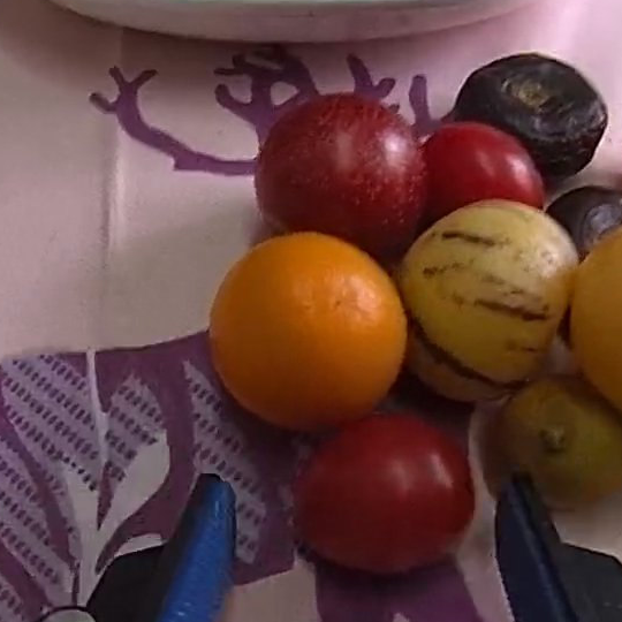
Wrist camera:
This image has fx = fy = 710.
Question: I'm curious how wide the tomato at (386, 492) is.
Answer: The tomato at (386, 492): about 0.032 meters.

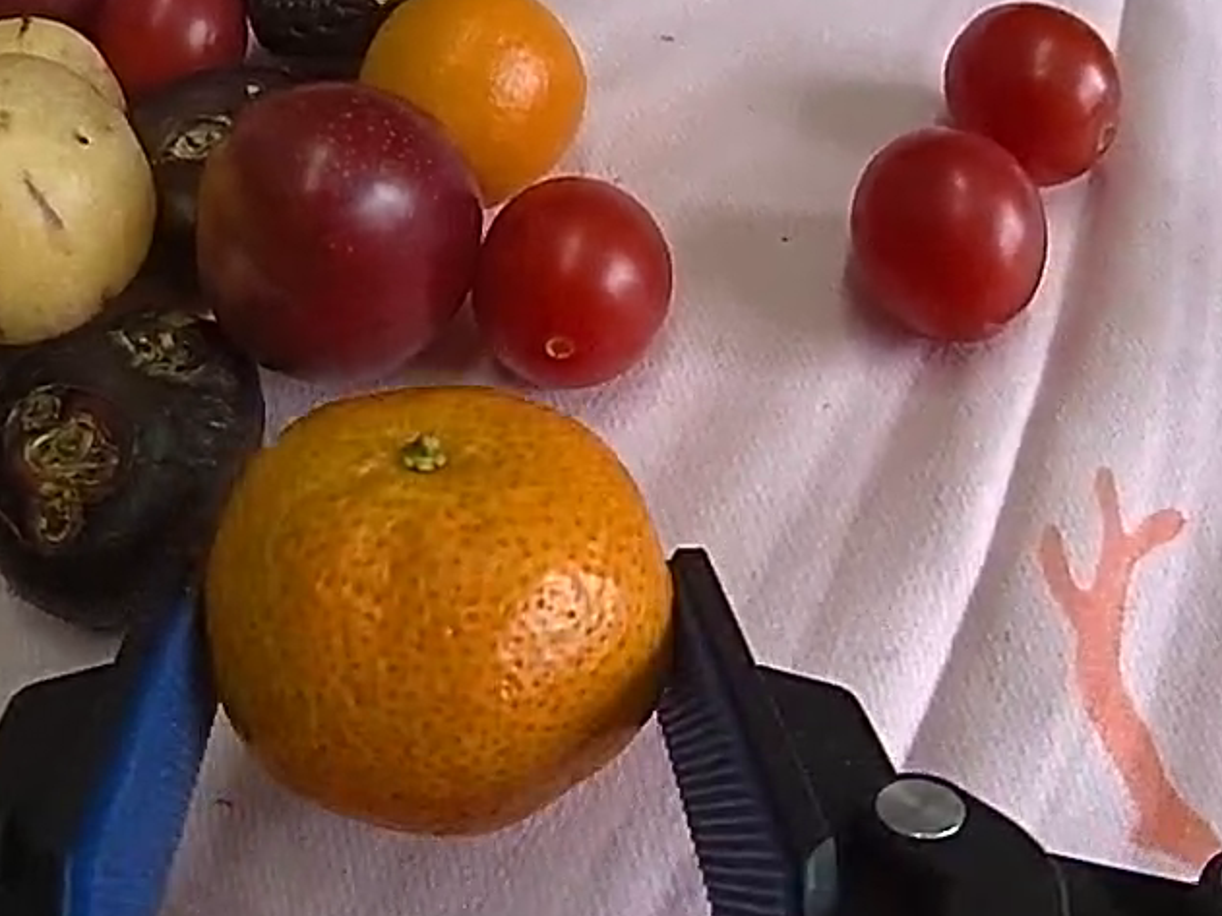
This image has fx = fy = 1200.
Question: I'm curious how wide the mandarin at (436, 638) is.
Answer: The mandarin at (436, 638): about 0.044 meters.

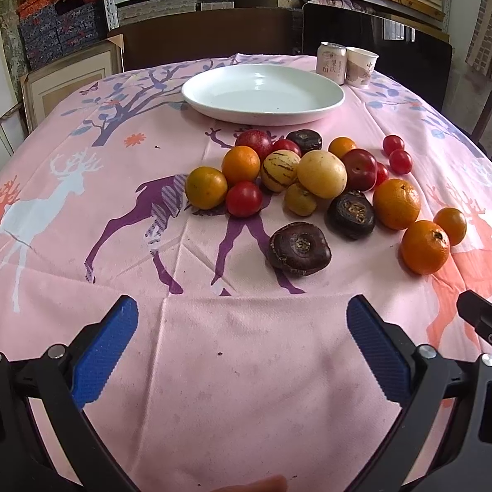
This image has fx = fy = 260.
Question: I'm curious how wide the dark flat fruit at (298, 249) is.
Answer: The dark flat fruit at (298, 249): about 0.044 meters.

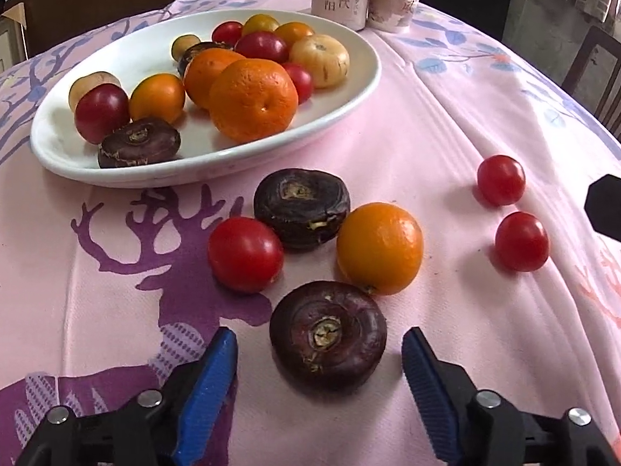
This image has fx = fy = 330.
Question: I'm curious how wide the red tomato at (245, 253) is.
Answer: The red tomato at (245, 253): about 0.031 meters.

